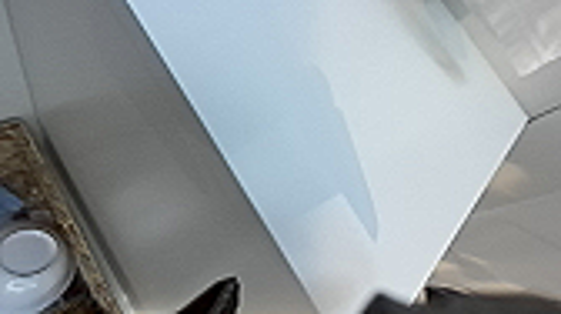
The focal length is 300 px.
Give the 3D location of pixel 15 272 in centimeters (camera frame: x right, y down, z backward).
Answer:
(-47.7, 19.5, -54.3)

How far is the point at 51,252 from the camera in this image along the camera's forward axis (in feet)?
1.887

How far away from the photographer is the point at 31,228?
57.1cm

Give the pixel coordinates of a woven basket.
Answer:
(51, 208)

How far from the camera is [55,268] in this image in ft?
1.882

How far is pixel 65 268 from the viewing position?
0.585 metres

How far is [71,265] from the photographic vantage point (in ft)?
1.946

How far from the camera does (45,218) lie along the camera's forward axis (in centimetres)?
58.3

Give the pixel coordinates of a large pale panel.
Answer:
[335,141]

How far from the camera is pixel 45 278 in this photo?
1.846ft

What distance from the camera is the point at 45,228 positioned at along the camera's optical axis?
583mm
